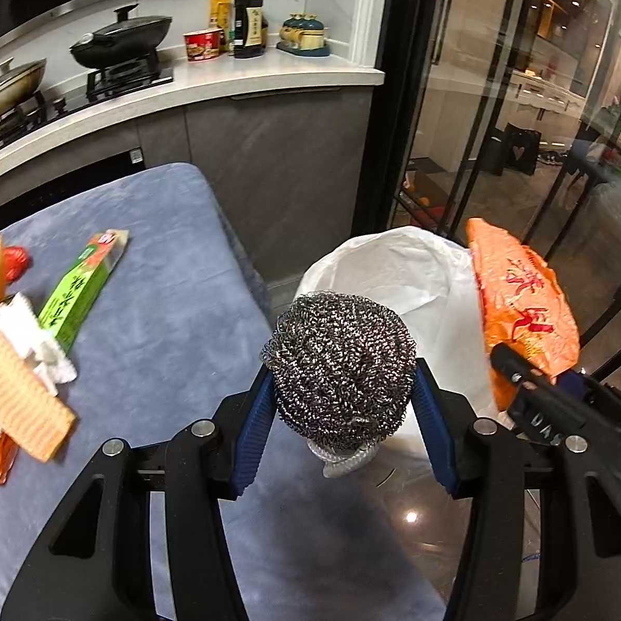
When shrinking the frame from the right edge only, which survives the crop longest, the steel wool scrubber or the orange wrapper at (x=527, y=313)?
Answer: the steel wool scrubber
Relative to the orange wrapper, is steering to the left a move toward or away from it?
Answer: away from
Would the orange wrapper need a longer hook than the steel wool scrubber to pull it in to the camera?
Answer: yes
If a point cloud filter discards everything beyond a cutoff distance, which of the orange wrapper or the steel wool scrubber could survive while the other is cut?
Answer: the steel wool scrubber
